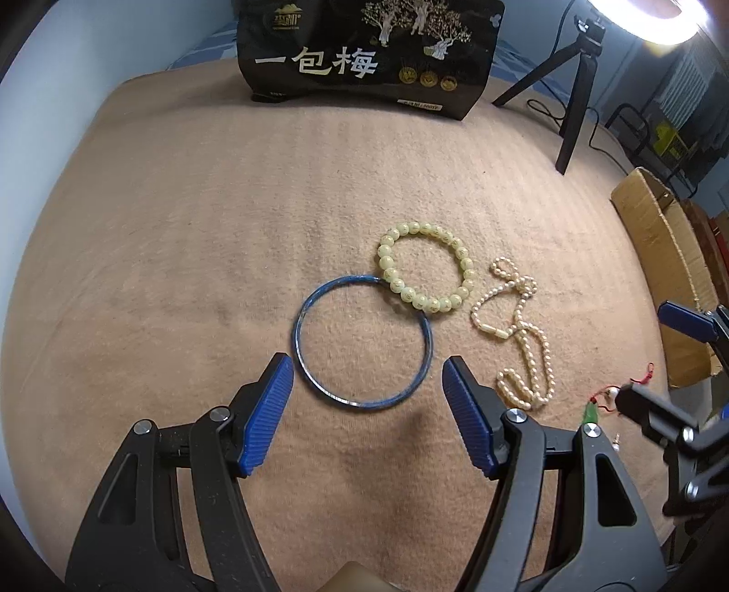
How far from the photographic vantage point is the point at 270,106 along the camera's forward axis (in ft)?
0.709

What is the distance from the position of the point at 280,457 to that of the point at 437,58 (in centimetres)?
31.5

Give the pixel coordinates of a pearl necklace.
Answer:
(520, 337)

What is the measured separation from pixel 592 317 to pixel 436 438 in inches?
6.10

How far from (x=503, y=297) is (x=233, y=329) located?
158 mm

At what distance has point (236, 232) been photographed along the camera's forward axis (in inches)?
6.08

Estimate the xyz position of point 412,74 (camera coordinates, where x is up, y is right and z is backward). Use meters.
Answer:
(0.194, 0.043, -0.199)

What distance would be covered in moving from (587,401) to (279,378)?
193 millimetres

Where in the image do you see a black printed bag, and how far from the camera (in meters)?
[369,55], 0.187 meters

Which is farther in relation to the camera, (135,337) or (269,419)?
(135,337)

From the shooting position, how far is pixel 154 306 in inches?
5.02

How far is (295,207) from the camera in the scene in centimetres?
16.7

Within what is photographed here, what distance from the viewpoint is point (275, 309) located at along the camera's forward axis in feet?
0.456

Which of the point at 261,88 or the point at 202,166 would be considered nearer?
the point at 202,166

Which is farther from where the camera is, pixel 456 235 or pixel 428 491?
pixel 456 235

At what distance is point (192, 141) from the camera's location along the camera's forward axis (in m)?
0.186

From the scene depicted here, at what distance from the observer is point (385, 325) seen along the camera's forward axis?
0.143 metres

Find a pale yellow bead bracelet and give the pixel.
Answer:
[426, 267]

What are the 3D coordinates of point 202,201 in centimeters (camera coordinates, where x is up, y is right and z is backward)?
(5.8, -11.0, -16.1)

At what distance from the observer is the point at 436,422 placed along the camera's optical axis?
12.5cm

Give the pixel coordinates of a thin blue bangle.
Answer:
(297, 347)
